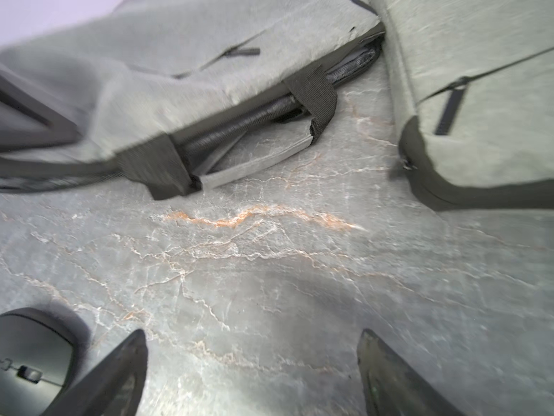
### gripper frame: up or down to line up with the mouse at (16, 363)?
Down.

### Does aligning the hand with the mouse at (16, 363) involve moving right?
No

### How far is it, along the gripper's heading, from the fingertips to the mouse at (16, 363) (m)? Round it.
Approx. 0.05 m.

